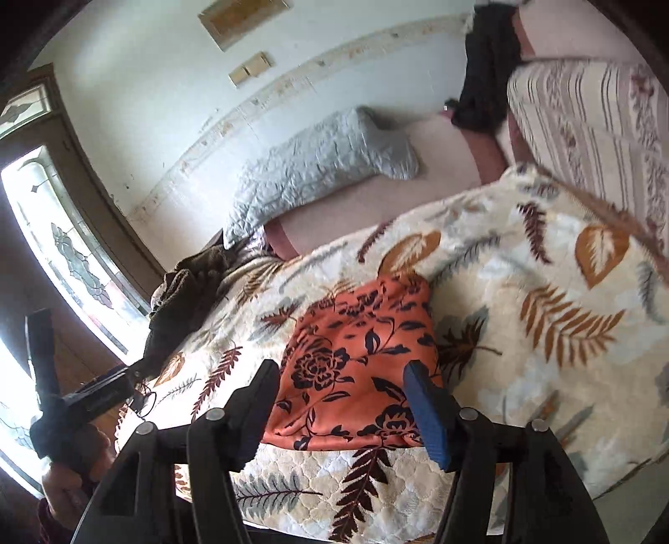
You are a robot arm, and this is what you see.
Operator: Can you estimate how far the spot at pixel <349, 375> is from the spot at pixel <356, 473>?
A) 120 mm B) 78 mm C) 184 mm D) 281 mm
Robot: A
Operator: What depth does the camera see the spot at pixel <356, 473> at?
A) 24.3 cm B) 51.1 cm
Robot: A
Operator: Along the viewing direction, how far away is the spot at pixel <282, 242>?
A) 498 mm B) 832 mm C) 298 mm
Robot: B
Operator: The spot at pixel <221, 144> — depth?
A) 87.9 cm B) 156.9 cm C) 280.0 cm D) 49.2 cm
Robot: A
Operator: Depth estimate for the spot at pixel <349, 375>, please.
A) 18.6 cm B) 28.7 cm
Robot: B
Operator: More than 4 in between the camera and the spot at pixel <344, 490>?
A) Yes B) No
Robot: A
